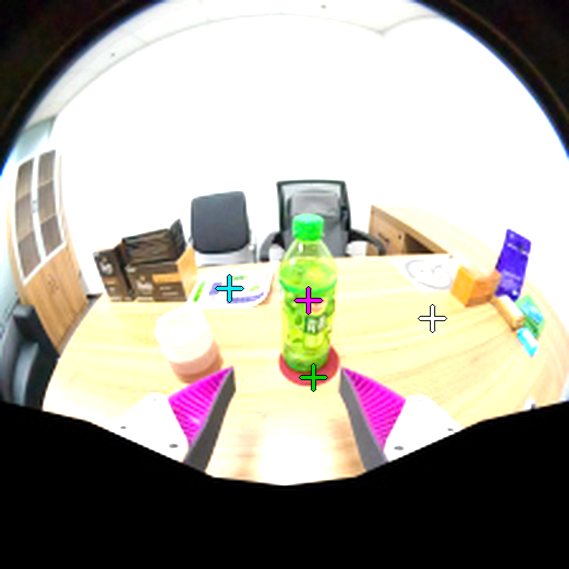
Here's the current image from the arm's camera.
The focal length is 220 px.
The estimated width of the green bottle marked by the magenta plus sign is 5.5 centimeters.
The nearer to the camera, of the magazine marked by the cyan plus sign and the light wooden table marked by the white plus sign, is the light wooden table.
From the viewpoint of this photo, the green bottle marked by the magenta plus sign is 22.1 centimeters away.
